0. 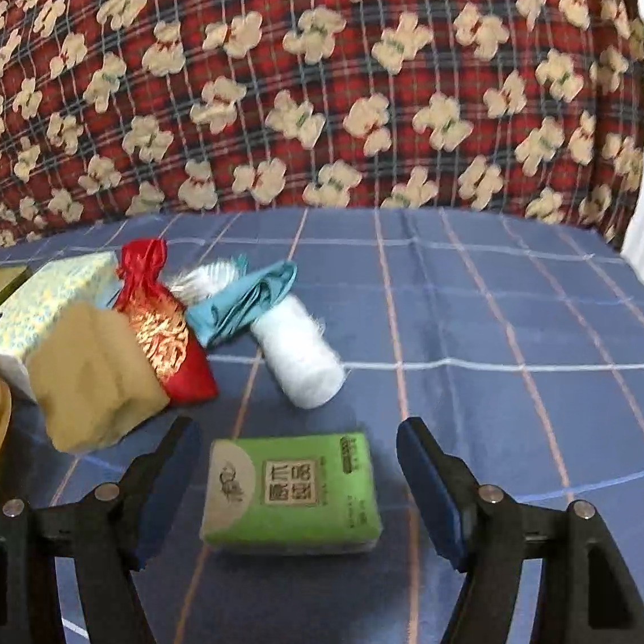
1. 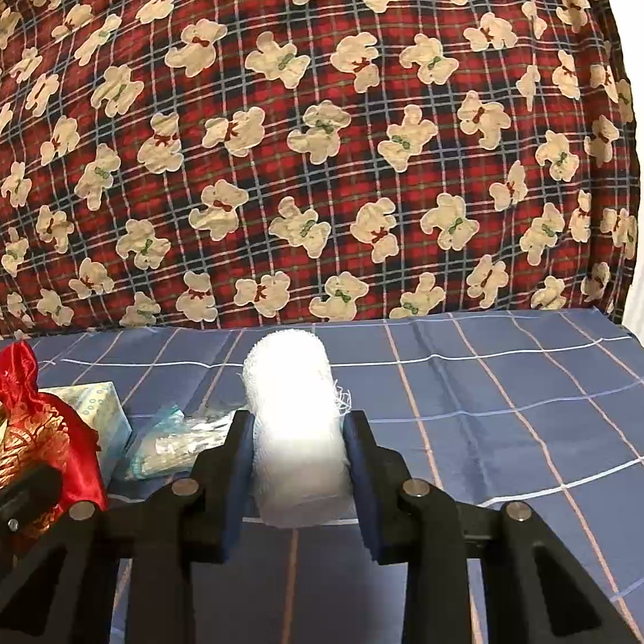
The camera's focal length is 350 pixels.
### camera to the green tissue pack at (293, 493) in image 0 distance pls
0.122 m

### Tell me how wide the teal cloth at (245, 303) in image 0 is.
0.027 m

